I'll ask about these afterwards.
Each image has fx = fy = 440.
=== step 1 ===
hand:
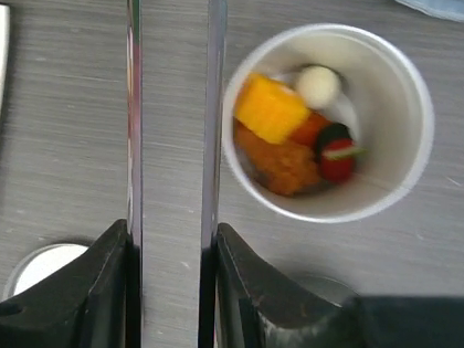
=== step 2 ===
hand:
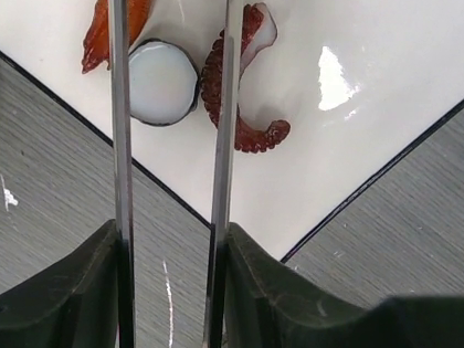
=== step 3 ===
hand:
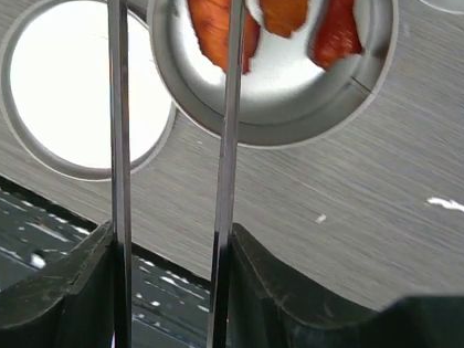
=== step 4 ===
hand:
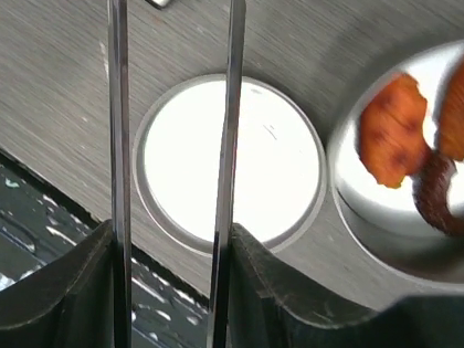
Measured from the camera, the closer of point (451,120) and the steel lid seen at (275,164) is point (451,120).
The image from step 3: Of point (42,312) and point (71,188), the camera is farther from point (71,188).
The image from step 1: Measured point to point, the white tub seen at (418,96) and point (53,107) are 12.2 in apart.
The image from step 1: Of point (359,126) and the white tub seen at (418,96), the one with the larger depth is point (359,126).
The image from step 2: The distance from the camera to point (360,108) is 7.5 in.
